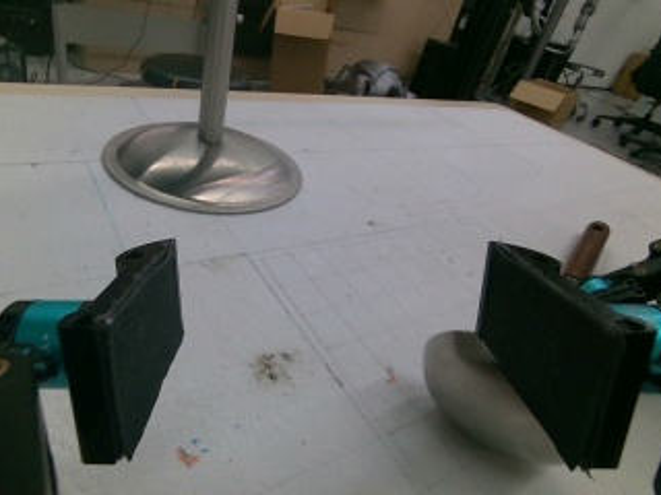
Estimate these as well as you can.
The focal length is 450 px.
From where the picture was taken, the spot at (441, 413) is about 0.202m away.
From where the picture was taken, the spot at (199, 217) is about 0.277m away.
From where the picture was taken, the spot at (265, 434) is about 0.170m away.
